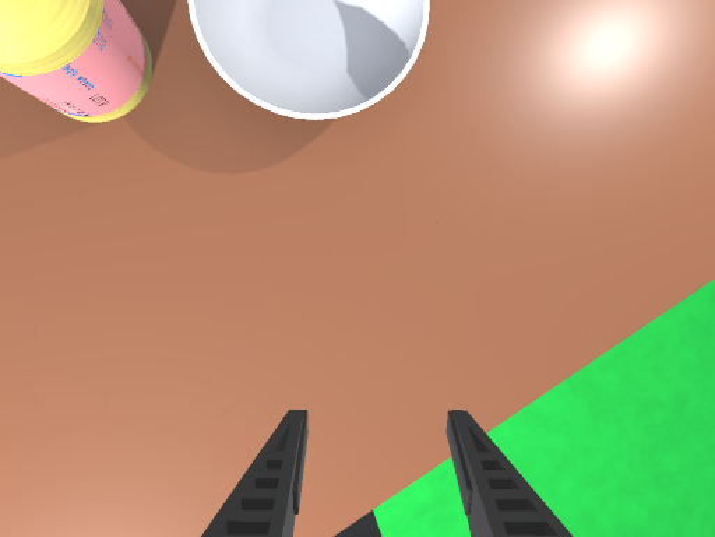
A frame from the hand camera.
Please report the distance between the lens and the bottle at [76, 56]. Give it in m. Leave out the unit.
0.238
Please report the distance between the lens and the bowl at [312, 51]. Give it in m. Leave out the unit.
0.337
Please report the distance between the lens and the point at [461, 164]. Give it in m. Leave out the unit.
0.356
